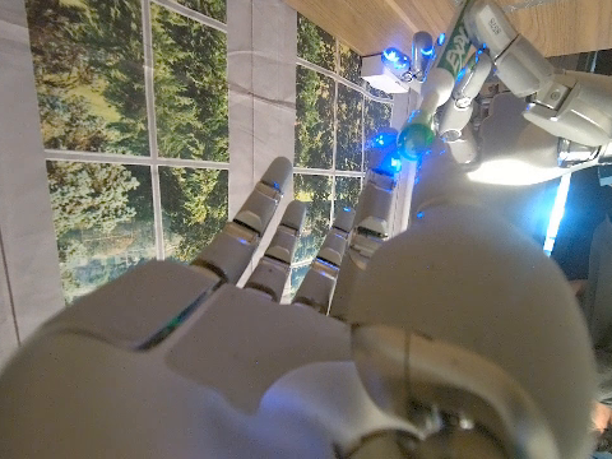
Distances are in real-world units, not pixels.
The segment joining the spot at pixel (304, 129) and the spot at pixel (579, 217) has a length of 1640 mm.
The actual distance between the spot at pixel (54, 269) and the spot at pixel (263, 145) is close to 356 mm.
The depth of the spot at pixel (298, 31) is 580 mm.
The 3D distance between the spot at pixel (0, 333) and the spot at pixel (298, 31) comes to 631 mm.
